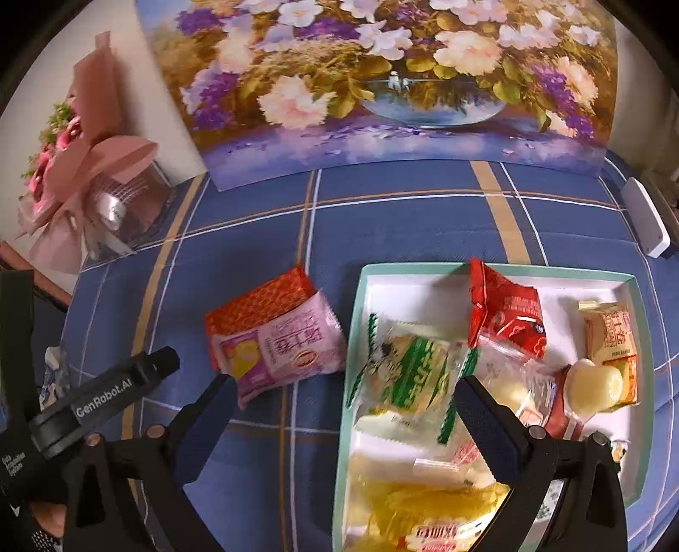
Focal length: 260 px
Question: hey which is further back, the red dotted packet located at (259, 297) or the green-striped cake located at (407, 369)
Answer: The red dotted packet.

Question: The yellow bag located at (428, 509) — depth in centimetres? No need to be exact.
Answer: 11 centimeters.

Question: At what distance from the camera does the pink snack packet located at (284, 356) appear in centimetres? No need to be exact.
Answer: 18 centimeters.

